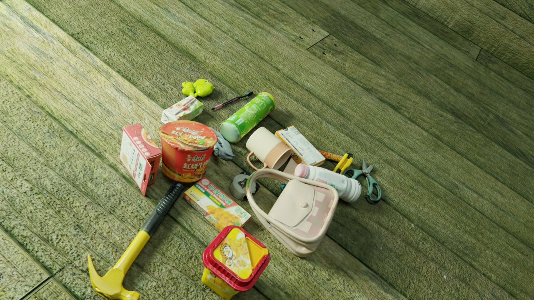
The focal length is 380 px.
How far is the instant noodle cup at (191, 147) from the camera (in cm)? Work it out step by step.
Edge pixels: (188, 120), (188, 182)
True size across the view: about 15.4 cm
Size in the image = 182 - 120 = 62 px
Depth = focal length * true size / size in the image = 380 * 15.4 / 62 = 94.4 cm
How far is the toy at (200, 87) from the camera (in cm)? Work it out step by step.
Edge pixels: (181, 89), (214, 87)
True size across the view: about 10.1 cm
Size in the image = sqrt((214 - 181)^2 + (89 - 87)^2) = 33 px
Depth = focal length * true size / size in the image = 380 * 10.1 / 33 = 116.3 cm
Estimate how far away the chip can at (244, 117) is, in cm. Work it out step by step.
Edge pixels: (223, 137), (271, 95)
True size across the view: about 19.1 cm
Size in the image = sqrt((271 - 223)^2 + (137 - 95)^2) = 64 px
Depth = focal length * true size / size in the image = 380 * 19.1 / 64 = 113.4 cm
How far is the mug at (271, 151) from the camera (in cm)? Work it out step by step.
Edge pixels: (248, 139), (281, 165)
True size across the view: about 12.1 cm
Size in the image = sqrt((281 - 248)^2 + (165 - 139)^2) = 42 px
Depth = focal length * true size / size in the image = 380 * 12.1 / 42 = 109.5 cm
